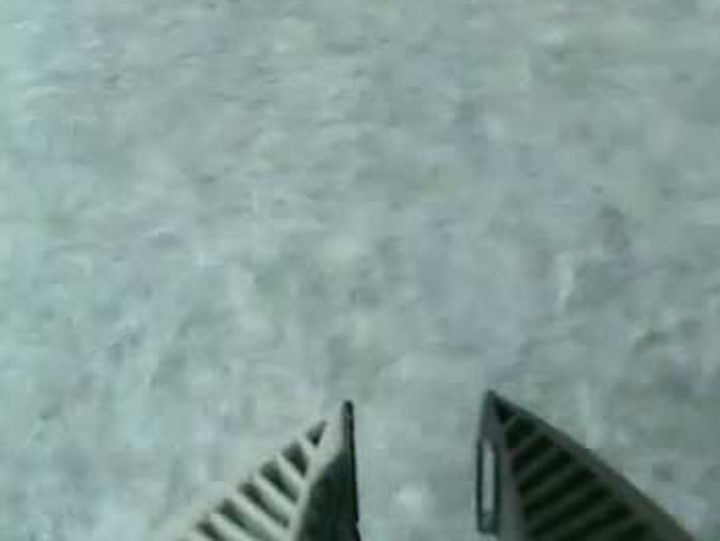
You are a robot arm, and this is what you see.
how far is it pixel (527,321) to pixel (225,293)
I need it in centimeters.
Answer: 6.3 cm
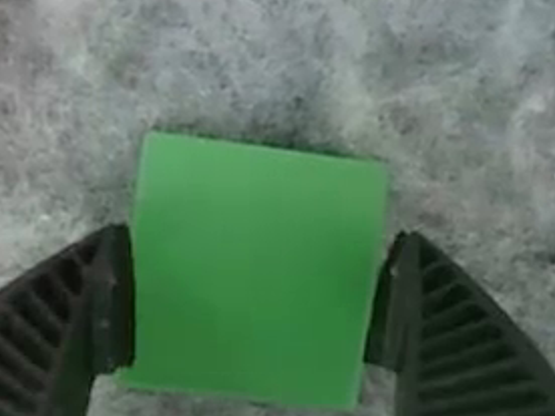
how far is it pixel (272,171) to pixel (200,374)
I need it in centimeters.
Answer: 3.1 cm
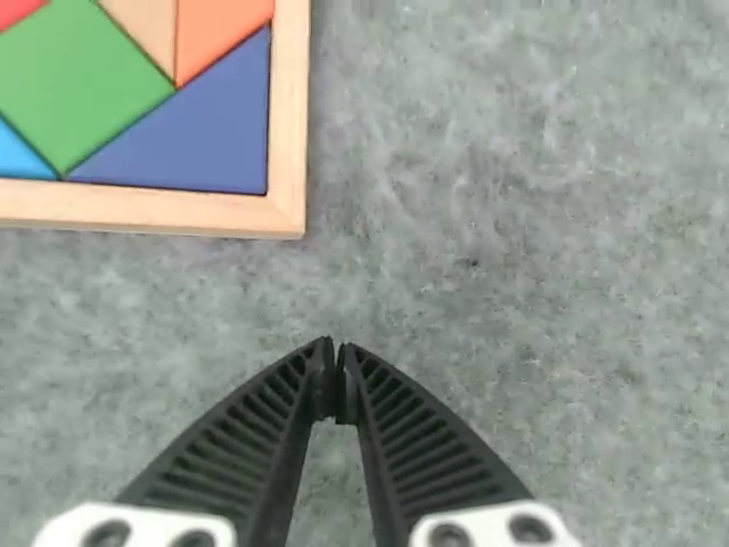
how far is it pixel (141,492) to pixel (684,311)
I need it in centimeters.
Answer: 17.7 cm
